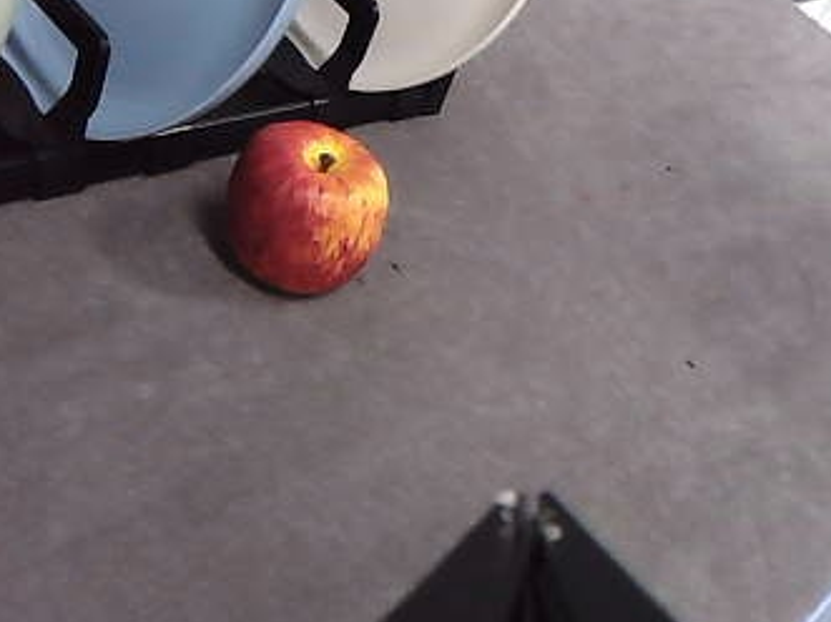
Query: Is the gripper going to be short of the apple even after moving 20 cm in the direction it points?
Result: yep
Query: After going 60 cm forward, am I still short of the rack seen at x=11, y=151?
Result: nope
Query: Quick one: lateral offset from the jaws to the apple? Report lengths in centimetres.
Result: 9.5 cm left
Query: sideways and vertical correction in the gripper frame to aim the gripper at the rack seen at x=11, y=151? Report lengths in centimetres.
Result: 22.3 cm left, 4.0 cm down
